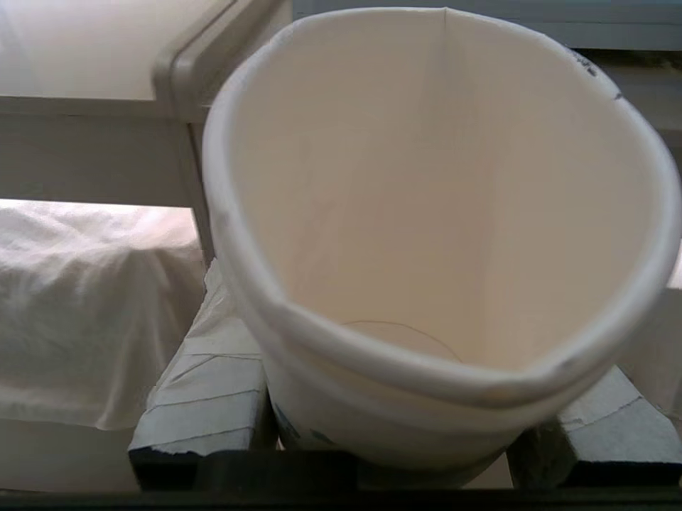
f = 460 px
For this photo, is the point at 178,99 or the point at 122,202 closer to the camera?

point at 178,99

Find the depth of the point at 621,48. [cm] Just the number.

39.7

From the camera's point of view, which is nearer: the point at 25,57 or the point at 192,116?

point at 192,116

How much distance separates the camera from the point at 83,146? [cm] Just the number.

38.0

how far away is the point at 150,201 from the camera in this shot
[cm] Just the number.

41.9

